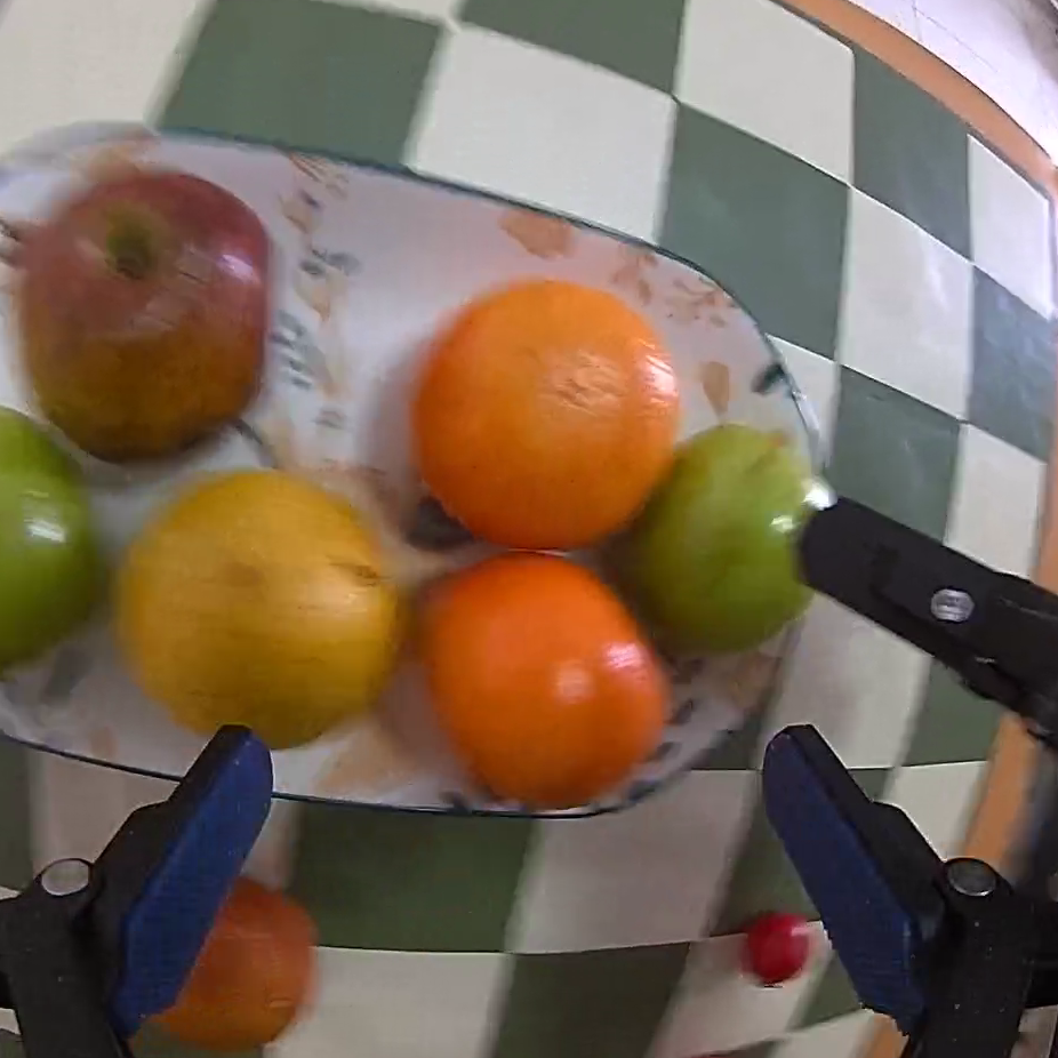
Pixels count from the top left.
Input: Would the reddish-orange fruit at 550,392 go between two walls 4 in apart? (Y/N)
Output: Y.
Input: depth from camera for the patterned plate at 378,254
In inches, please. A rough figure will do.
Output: Close to 7 in.
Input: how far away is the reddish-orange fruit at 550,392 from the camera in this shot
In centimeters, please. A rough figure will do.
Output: About 15 cm.
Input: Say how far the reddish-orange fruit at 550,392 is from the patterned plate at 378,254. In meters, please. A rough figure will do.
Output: I get 0.07 m.
